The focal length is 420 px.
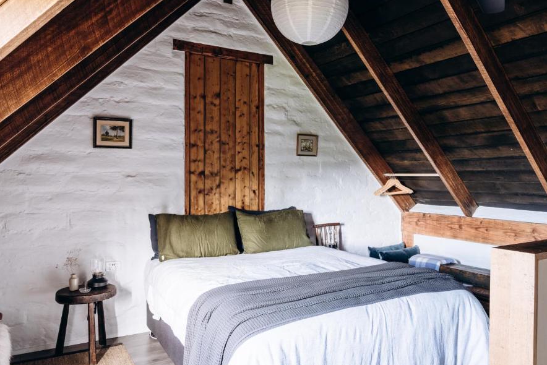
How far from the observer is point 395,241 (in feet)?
16.8

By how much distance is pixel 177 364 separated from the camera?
2613 millimetres

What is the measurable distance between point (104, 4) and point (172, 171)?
263cm

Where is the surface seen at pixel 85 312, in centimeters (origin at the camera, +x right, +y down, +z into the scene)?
(-146, 101, 336)

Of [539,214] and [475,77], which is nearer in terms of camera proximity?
[475,77]

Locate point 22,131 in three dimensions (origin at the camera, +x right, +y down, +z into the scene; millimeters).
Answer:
(-1503, -307, 2585)

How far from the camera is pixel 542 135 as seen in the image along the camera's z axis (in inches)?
124

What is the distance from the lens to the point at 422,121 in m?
3.81

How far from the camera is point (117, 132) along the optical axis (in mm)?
3473

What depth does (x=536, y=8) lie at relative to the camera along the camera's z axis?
8.09ft

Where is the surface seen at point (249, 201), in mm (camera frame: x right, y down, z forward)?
(-227, 181, 4089)

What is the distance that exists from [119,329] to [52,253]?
794 mm

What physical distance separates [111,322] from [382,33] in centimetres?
317

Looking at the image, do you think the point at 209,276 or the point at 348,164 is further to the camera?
the point at 348,164

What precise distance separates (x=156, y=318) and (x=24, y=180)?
1406 mm

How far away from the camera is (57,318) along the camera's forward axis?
3.26 metres

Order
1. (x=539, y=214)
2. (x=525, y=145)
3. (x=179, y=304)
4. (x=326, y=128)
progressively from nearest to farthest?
(x=179, y=304), (x=525, y=145), (x=539, y=214), (x=326, y=128)

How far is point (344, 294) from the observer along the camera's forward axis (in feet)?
7.58

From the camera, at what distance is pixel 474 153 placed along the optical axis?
3742mm

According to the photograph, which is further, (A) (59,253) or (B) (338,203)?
(B) (338,203)

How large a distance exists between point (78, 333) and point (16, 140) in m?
1.56

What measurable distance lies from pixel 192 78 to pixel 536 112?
278 centimetres

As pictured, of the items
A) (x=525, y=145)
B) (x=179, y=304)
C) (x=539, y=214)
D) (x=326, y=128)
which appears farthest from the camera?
(x=326, y=128)
